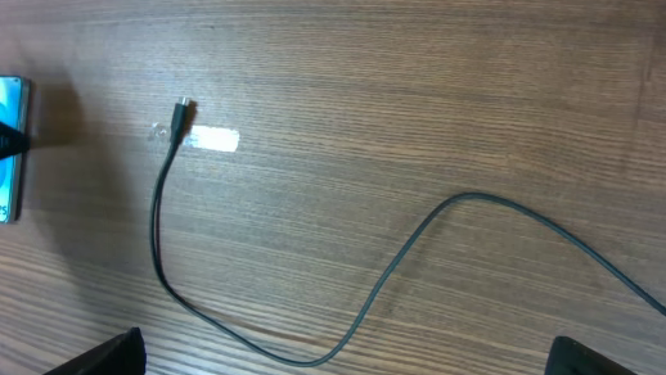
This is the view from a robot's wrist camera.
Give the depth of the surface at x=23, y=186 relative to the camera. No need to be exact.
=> 416 mm.
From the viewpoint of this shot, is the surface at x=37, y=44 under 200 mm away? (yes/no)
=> No.
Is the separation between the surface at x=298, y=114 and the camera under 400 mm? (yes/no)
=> Yes.
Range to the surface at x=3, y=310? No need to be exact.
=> 414 mm.
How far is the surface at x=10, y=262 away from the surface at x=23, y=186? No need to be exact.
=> 76 mm.
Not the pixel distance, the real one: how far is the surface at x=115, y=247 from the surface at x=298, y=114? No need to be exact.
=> 209 mm.
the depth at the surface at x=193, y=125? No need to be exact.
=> 366 mm.
